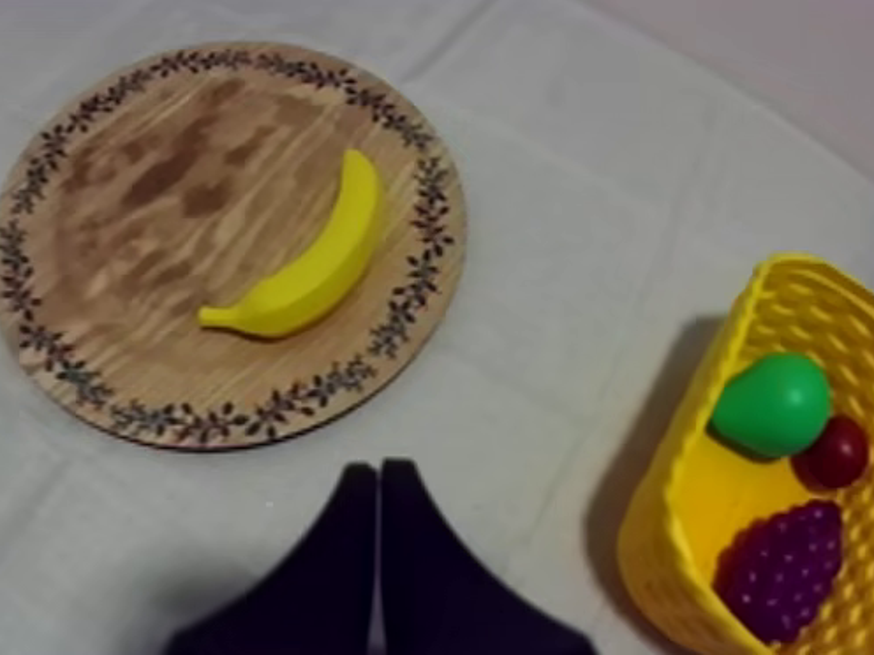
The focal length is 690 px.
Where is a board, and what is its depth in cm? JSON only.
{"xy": [129, 187], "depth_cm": 41.5}
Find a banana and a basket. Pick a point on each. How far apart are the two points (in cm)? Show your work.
Banana: at (305, 266), depth: about 36.8 cm
Basket: at (869, 328), depth: about 34.4 cm
Difference in the image plane: about 33.6 cm
Depth difference = 36.8 - 34.4 = 2.4 cm
Straight-line distance = sqrt(difference in the image plane^2 + depth difference^2) = sqrt(33.6^2 + 2.4^2) = 33.7 cm
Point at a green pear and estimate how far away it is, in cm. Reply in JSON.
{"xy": [769, 402], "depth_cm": 35.1}
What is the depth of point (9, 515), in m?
0.317
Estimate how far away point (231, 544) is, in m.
0.332
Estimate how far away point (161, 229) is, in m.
0.403
